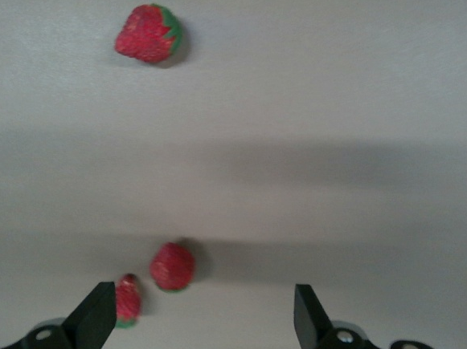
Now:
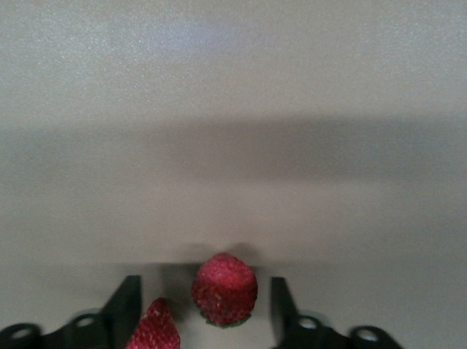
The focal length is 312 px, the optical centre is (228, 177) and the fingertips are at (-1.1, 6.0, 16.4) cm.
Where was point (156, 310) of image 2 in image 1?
[126, 282]
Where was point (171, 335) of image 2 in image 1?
[135, 299]
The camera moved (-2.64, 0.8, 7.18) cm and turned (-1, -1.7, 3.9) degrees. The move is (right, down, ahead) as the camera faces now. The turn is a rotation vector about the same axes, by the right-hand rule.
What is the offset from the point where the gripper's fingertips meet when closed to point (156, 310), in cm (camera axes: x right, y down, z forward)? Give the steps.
Same point in image 1: (126, 282)
Lens distortion: small
Corrected for the turn = (126, 282) rotated by (1, 1.7, -3.9) degrees = (144, 281)
Parallax in y = 281 - 310 = -29 px
Pixels from centre = 281 - 177 = 104 px
Depth = (focal length · move down - pixels from centre · move ahead) / parallax = (312 · 0.8 - 104 · 7.18) / (-29) = (249.6 - 746.72) / (-29) = -497.12 / (-29) = 17.1 cm
Right of the camera = (x - centre x) · depth / focal length = (156 - 228) · 17.1 / 312 = -3.9 cm
Down from the camera = (y - centre y) · depth / focal length = (310 - 177) · 17.1 / 312 = 7.3 cm
Offset = (right, down, depth) - fingertips = (-3.9, 7.3, 17.1) - (-1.1, 6.0, 16.4) = (-2.8, 1.3, 0.7) cm
Between the fingers? maybe
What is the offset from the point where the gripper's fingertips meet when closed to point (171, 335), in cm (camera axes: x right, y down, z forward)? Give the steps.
Same point in image 1: (135, 299)
Lens distortion: small
Corrected for the turn = (135, 299) rotated by (1, 1.7, -3.9) degrees = (154, 297)
Parallax in y = 297 - 335 = -38 px
Pixels from centre = 297 - 177 = 120 px
Depth = (focal length · move down - pixels from centre · move ahead) / parallax = (312 · 0.8 - 120 · 7.18) / (-38) = (249.6 - 861.6) / (-38) = -612 / (-38) = 16.1 cm
Right of the camera = (x - centre x) · depth / focal length = (171 - 228) · 16.1 / 312 = -2.9 cm
Down from the camera = (y - centre y) · depth / focal length = (335 - 177) · 16.1 / 312 = 8.2 cm
Offset = (right, down, depth) - fingertips = (-2.9, 8.2, 16.1) - (-1.1, 6.0, 16.4) = (-1.8, 2.2, -0.3) cm
Between the fingers? no
